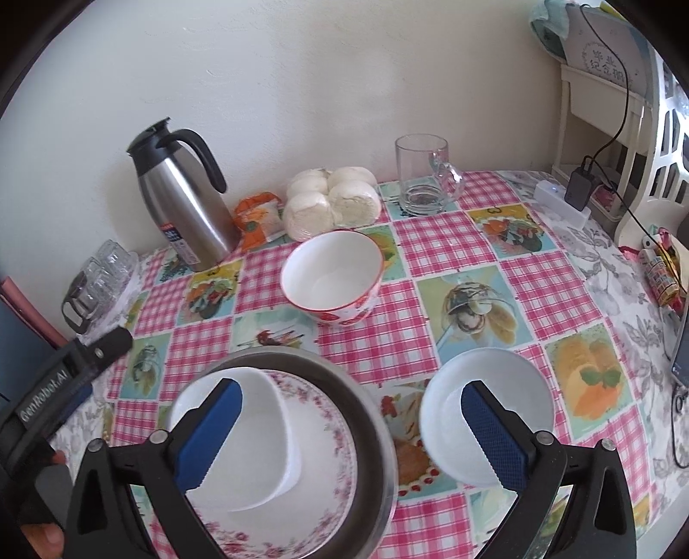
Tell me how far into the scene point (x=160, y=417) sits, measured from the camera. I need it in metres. 0.272
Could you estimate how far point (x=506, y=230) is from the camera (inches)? 13.5
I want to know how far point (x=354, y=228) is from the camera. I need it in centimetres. 40.9
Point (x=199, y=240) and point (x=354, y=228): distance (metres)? 0.264
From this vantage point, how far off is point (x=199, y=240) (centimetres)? 39.0
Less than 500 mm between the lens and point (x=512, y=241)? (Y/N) Y
